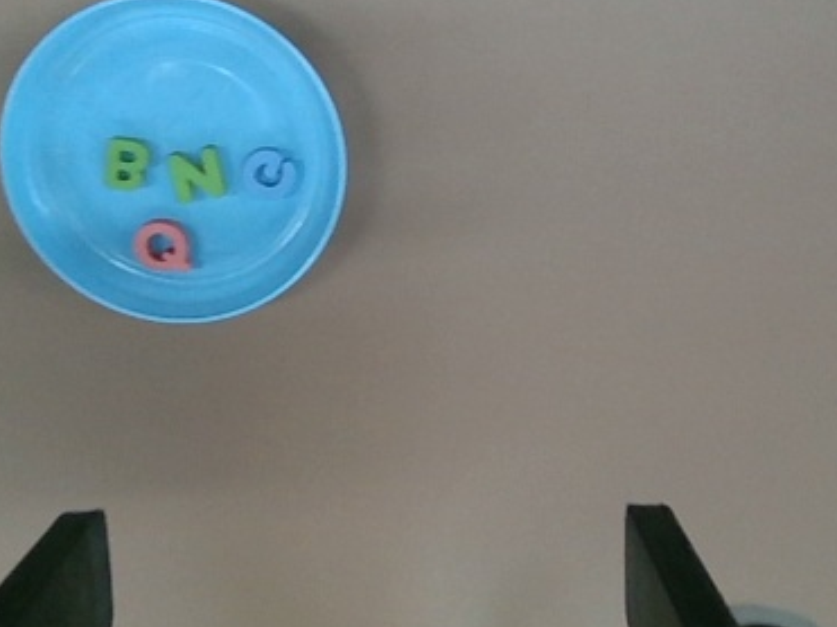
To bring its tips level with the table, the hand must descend 15.0 inches.
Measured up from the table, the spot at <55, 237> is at 0.8 inches.
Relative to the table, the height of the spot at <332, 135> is 0.8 inches.
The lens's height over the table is 20.5 inches.
